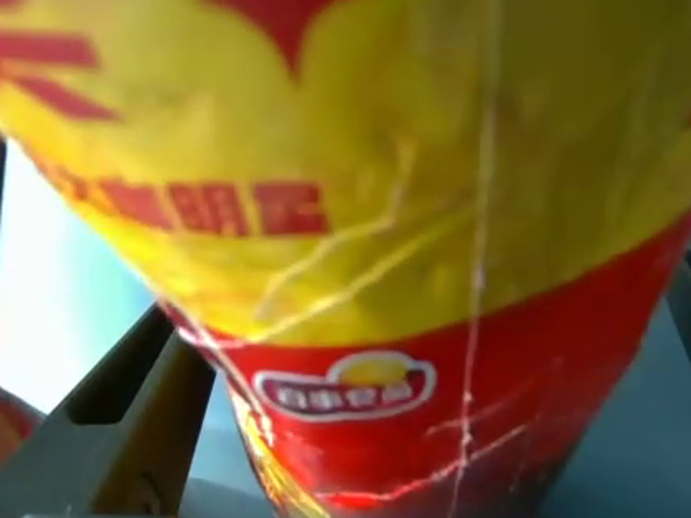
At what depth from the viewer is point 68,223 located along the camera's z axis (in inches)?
11.15

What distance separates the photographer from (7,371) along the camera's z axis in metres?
0.243

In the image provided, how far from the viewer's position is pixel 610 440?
7.13 inches

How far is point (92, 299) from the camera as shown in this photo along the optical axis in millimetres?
256

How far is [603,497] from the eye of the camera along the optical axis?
17.1cm

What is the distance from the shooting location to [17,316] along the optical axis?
0.844ft

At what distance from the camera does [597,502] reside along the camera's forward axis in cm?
17.1
